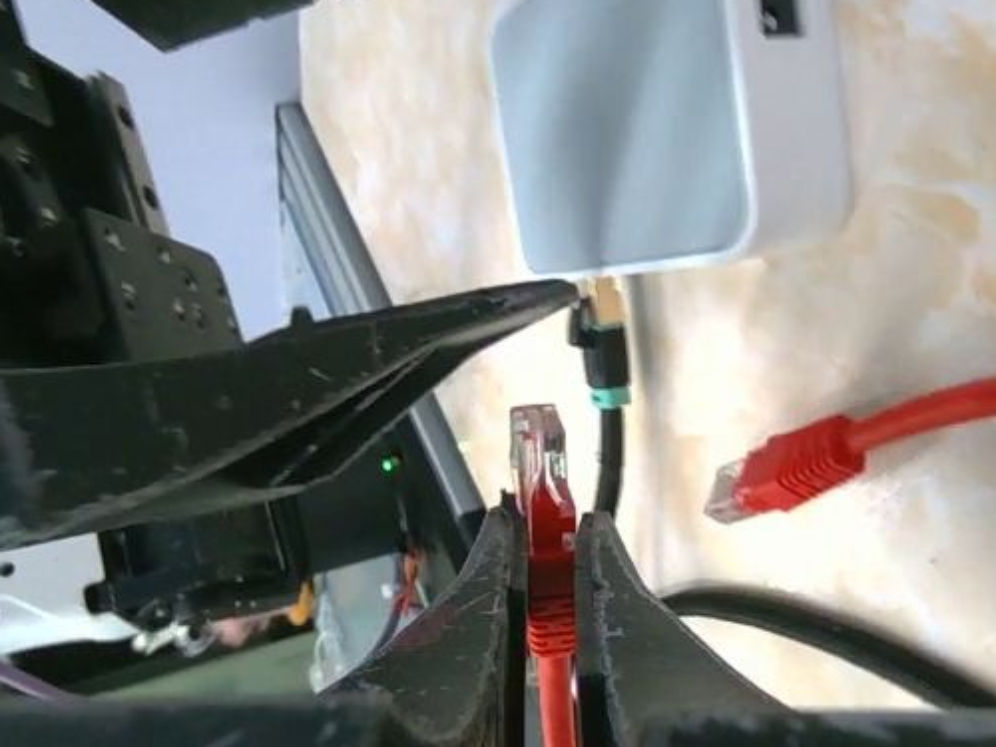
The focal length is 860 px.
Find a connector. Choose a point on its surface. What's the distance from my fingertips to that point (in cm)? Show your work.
Where the fingertips would meet: at (561, 527), depth ≈ 14.9 cm
Connector: at (803, 463), depth ≈ 16.4 cm
Forward = object depth - fingertip depth = 16.4 - 14.9 = 1.5 cm
Right of the fingertips ≈ 4.6 cm
Down from the fingertips ≈ -1.0 cm
Total distance = √(forward² + right² + down²) = √(1.5² + 4.6² + (-1.0)²) = 4.9 cm
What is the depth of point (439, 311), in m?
0.173
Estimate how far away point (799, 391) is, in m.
0.178
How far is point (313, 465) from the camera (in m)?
0.191
